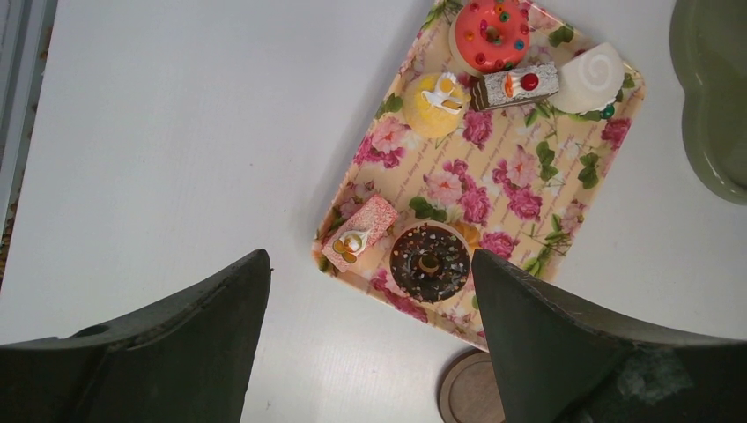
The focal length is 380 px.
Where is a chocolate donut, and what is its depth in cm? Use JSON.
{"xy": [429, 259], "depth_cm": 30.8}
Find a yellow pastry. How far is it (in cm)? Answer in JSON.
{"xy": [437, 99], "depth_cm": 30.4}
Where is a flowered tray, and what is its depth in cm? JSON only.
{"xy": [501, 180], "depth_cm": 34.7}
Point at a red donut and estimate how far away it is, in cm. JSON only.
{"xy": [489, 34], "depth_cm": 31.3}
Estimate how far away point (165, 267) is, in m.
0.32
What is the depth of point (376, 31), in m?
0.33
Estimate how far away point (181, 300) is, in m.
0.09
